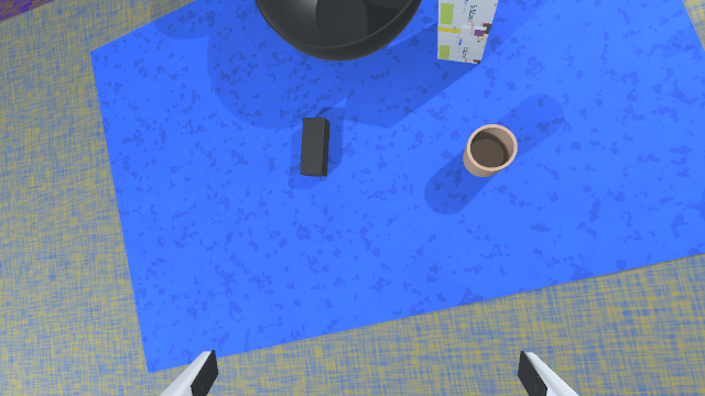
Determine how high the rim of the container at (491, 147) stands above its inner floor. approximately 0.04 m
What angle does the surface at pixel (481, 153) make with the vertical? approximately 90 degrees
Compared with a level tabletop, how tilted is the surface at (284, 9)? approximately 60 degrees
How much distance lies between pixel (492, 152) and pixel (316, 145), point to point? approximately 0.16 m
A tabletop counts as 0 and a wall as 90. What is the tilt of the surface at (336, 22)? approximately 0 degrees
